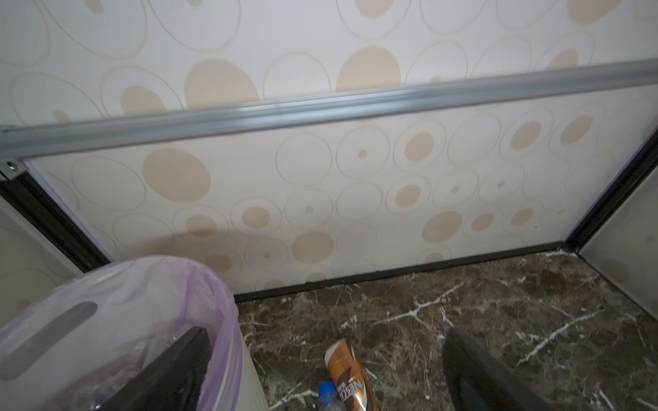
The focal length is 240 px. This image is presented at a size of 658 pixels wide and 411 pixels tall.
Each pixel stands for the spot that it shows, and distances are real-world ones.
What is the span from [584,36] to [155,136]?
672 millimetres

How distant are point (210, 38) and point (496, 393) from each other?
0.400 meters

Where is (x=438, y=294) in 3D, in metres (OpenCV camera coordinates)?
(0.266, 0.203, 0.579)

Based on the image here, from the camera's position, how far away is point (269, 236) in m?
0.533

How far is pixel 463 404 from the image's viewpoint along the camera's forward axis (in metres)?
0.082

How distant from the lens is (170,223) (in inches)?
18.39

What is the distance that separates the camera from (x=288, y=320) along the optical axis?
54.4 cm

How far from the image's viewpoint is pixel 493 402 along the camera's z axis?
6.8cm

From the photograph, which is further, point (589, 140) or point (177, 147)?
point (589, 140)

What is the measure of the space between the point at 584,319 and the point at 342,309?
1.734 feet

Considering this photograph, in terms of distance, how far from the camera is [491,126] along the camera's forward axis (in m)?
0.457

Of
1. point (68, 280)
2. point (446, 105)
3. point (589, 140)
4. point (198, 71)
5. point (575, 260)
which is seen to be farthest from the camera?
point (575, 260)

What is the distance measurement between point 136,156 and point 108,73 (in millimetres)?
116

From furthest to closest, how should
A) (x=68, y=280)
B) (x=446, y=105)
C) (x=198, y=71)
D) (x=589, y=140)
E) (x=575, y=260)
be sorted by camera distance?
(x=575, y=260) > (x=589, y=140) > (x=68, y=280) > (x=446, y=105) > (x=198, y=71)

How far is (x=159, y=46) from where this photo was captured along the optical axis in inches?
11.84

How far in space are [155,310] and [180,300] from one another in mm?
43

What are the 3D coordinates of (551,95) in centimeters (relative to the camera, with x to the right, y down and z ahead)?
(40.4, -18.7, 43.6)

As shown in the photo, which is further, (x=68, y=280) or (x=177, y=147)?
(x=68, y=280)

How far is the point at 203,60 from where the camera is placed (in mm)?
318

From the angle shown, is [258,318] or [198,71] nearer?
[198,71]

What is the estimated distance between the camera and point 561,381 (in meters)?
0.443

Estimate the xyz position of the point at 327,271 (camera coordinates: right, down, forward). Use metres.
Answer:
(-0.004, 0.168, 0.636)

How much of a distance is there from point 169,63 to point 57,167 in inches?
10.03
